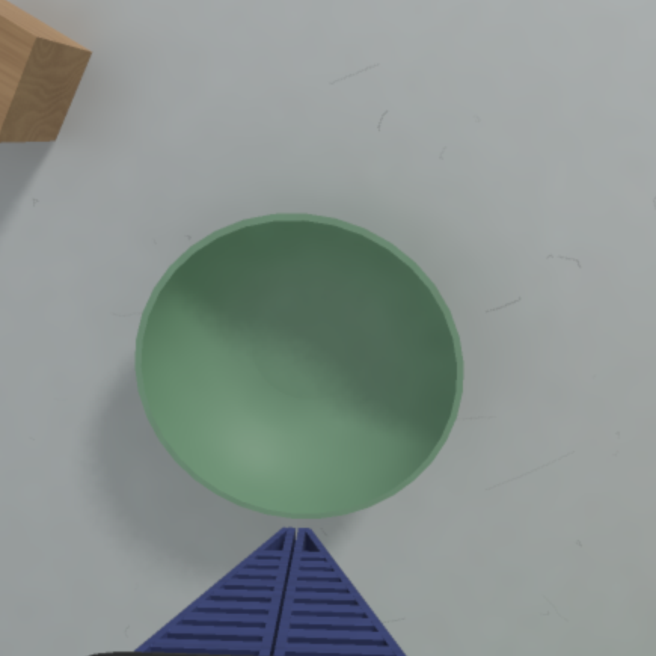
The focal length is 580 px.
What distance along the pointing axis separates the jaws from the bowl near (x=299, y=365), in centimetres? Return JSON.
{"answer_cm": 14.7}
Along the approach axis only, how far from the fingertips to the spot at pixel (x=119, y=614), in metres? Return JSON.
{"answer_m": 0.155}
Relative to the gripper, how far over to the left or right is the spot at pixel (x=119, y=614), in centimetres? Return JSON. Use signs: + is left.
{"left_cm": 13.1}
